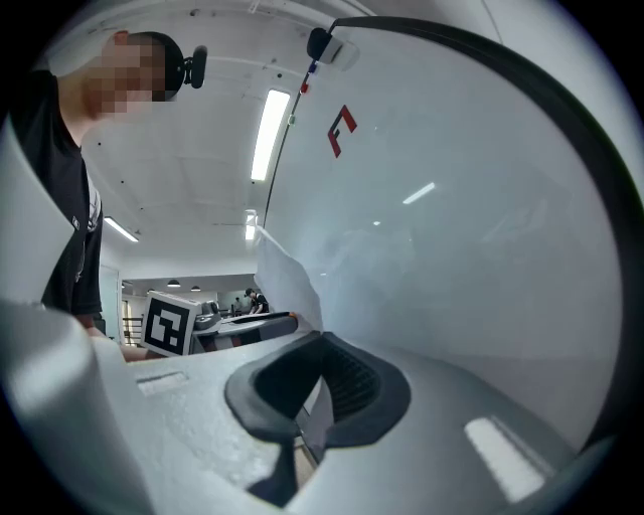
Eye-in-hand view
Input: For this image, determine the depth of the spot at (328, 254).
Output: Maybe 7.3 in.
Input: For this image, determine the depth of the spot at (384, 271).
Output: Maybe 4.6 in.
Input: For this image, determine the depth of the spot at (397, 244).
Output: Maybe 4.0 in.
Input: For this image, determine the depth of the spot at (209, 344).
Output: Maybe 5.8 in.
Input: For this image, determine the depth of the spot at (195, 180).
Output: Maybe 92.4 in.
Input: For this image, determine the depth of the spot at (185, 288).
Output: Maybe 148.5 in.
